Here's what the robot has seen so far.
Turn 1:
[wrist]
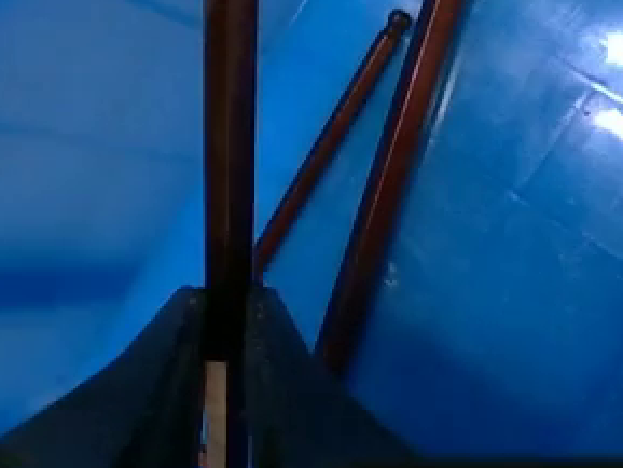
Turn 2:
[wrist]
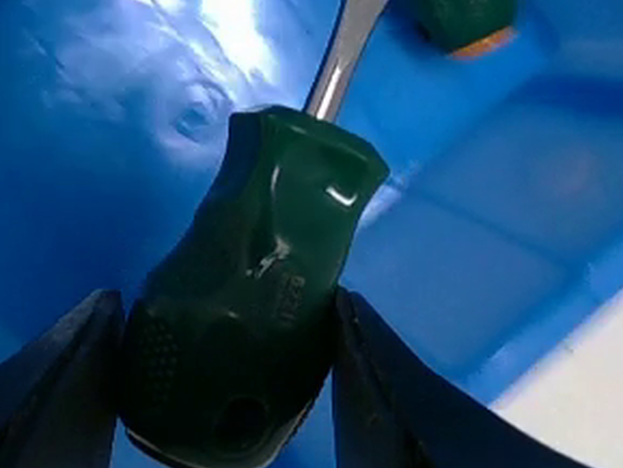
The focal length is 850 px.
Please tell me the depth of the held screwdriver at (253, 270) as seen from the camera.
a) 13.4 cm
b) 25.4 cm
a)
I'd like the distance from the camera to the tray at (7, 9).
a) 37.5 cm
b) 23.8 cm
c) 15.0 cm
b)
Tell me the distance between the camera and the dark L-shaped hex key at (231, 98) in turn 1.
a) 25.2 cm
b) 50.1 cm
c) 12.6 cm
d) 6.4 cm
c)
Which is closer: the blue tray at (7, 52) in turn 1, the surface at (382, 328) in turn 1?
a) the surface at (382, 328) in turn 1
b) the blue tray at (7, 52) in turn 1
b)
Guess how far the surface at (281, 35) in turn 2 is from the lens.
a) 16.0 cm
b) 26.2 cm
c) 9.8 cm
b)
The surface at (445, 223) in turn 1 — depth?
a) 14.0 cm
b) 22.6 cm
b)
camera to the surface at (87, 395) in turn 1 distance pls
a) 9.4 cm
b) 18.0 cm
a)
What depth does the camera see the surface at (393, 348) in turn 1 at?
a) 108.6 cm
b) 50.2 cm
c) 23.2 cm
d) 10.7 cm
c)
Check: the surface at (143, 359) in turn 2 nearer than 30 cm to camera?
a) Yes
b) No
a)
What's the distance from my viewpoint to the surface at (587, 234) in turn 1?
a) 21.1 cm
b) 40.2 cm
a)
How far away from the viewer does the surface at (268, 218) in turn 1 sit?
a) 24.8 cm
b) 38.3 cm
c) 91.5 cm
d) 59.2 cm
a)
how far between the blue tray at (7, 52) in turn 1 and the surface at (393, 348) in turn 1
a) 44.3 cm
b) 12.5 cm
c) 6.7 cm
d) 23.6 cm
b)
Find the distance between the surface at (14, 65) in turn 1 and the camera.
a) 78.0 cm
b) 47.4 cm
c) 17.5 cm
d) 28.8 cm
c)
